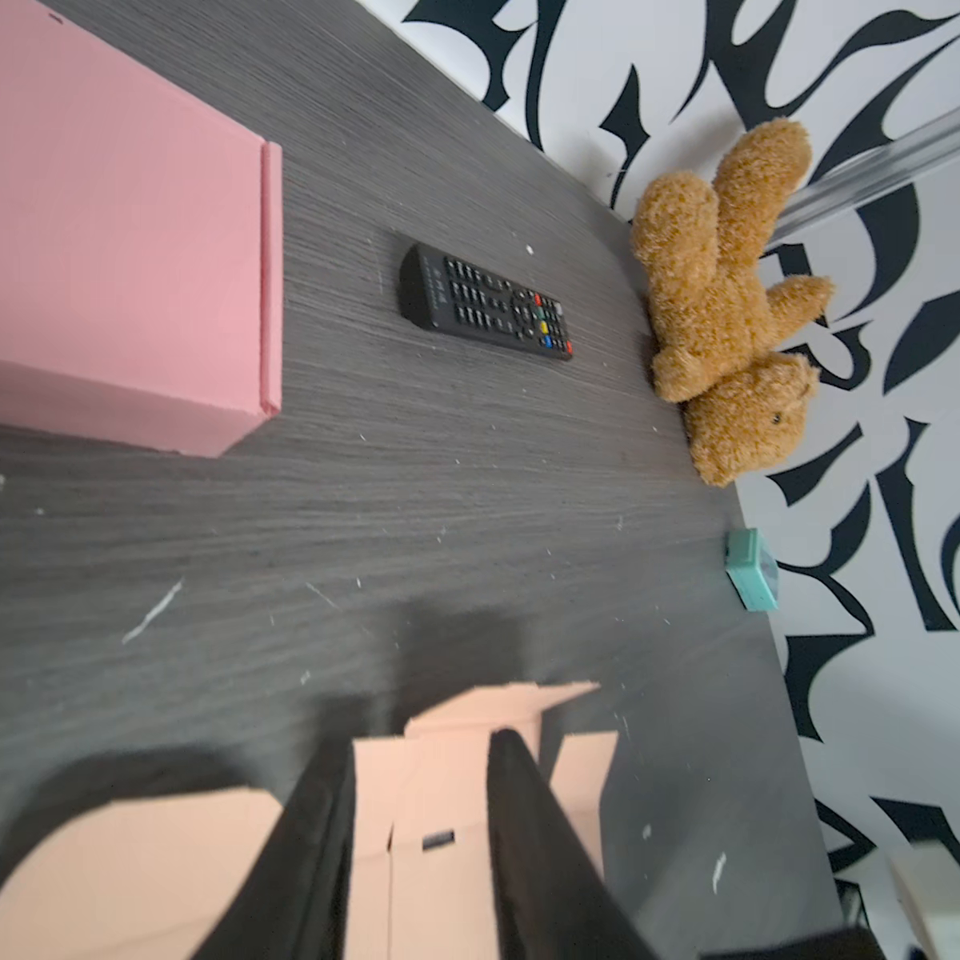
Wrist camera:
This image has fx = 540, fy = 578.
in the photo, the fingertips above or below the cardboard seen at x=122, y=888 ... above
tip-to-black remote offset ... 0.9 inches to the right, 1.2 inches up, 9.3 inches forward
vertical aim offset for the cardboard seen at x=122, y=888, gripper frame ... 3.2 inches down
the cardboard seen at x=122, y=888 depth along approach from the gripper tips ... 0.9 inches
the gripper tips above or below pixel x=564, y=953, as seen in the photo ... above
